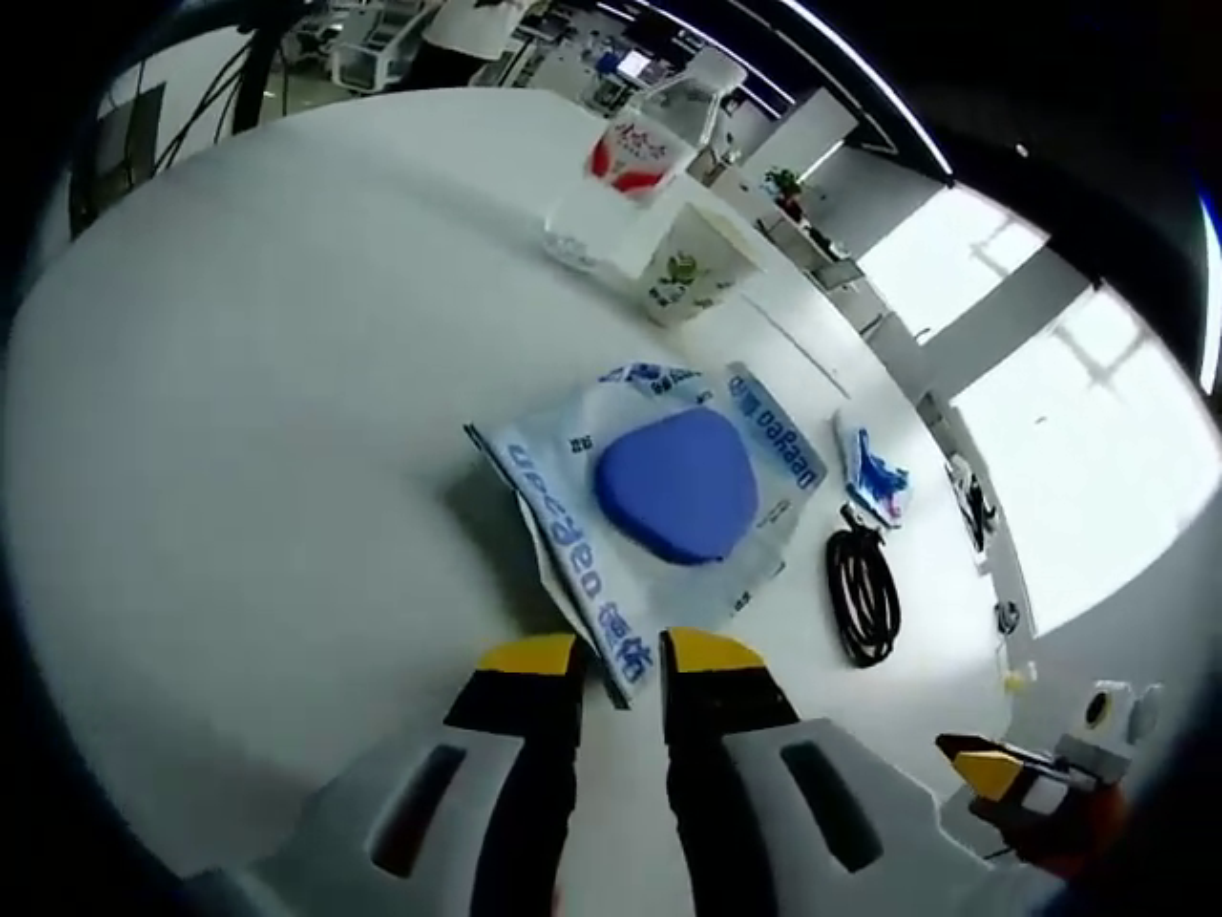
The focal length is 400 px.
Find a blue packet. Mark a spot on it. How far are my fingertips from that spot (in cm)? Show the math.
Where the fingertips would meet: pixel (616, 611), depth ~ 12.4 cm
Blue packet: pixel (659, 491), depth ~ 17.4 cm
Forward = object depth - fingertip depth = 17.4 - 12.4 = 5.0 cm
Right of the fingertips ~ 1.8 cm
Down from the fingertips ~ -3.5 cm
Total distance = sqrt(forward**2 + right**2 + down**2) = sqrt(5.0**2 + 1.8**2 + (-3.5)**2) = 6.4 cm
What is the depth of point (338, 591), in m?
0.09
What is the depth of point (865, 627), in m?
0.23
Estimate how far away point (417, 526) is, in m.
0.12
